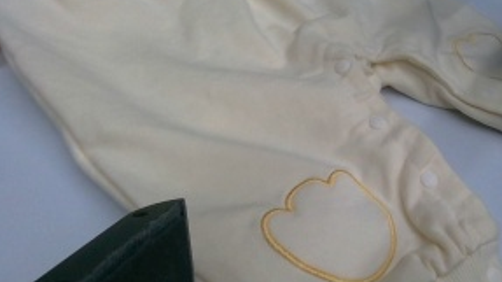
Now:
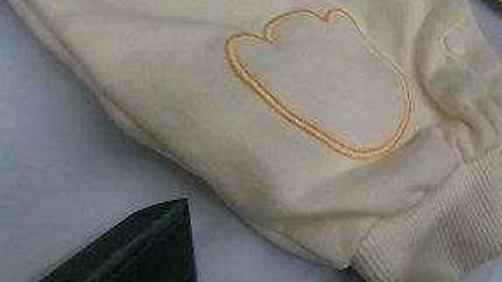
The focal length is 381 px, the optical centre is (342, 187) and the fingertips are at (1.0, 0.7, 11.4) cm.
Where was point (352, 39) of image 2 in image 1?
[349, 192]
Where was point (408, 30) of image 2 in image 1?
[392, 175]
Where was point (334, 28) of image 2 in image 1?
[335, 187]
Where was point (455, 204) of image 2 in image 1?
out of view
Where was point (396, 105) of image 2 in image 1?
[384, 240]
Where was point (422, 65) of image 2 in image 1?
[405, 200]
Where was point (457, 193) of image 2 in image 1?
out of view
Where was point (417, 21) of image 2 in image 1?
[398, 167]
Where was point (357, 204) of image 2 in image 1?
out of view
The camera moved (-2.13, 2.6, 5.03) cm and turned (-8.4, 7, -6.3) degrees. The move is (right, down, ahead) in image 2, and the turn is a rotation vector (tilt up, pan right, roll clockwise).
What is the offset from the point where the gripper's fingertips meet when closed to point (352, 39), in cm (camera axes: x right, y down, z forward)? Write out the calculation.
Same point in image 1: (349, 192)
Lens distortion: small
Corrected for the turn = (349, 192) rotated by (8.4, -7, 6.3) degrees = (305, 134)
Shift in y = 134 - 39 = 95 px
Pixels from centre = 134 - 187 = -53 px
Depth = (focal length · move down - pixels from centre · move ahead) / shift = (381 · 2.6 - (-53) · 5.03) / 95 = (990.6 - (-266.59)) / 95 = 1257.19 / 95 = 13.2 cm
Right of the camera = (x - centre x) · depth / focal length = (352 - 342) · 13.2 / 381 = 0.3 cm
Down from the camera = (y - centre y) · depth / focal length = (39 - 187) · 13.2 / 381 = -5.1 cm
From the fingertips = (right, down, depth) - fingertips = (0.3, -5.1, 13.2) - (1.0, 0.7, 11.4) = (-0.7, -5.8, 1.8) cm
Would closing now pinch that exact spot? no
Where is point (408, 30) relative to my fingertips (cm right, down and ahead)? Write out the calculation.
Same point in image 1: (392, 175)
Lens distortion: small
Corrected for the turn = (392, 175) rotated by (8.4, -7, 6.3) degrees = (350, 122)
Shift in y = 122 - 30 = 92 px
Pixels from centre = 122 - 187 = -65 px
Depth = (focal length · move down - pixels from centre · move ahead) / shift = (381 · 2.6 - (-65) · 5.03) / 92 = (990.6 - (-326.95)) / 92 = 1317.55 / 92 = 14.3 cm
Right of the camera = (x - centre x) · depth / focal length = (408 - 342) · 14.3 / 381 = 2.5 cm
Down from the camera = (y - centre y) · depth / focal length = (30 - 187) · 14.3 / 381 = -5.9 cm
From the fingertips = (right, down, depth) - fingertips = (2.5, -5.9, 14.3) - (1.0, 0.7, 11.4) = (1.5, -6.6, 2.9) cm
Would closing now pinch that exact spot? no
